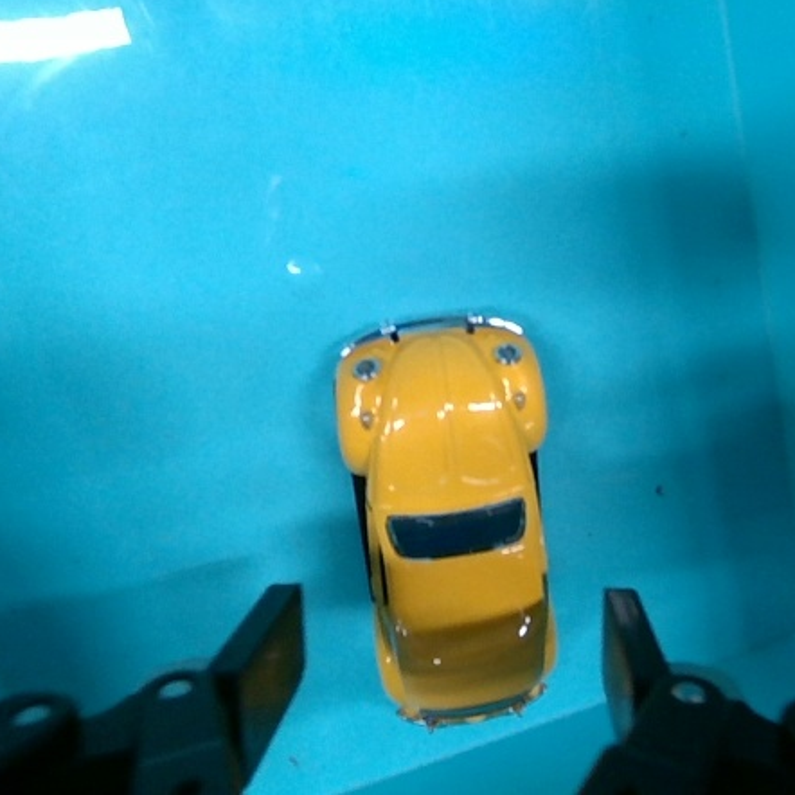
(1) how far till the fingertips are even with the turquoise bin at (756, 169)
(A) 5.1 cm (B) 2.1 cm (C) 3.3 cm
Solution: B
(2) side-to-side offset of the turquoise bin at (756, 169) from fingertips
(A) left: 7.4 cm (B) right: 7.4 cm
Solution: B
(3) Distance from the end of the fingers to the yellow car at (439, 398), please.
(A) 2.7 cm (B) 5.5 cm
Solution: B
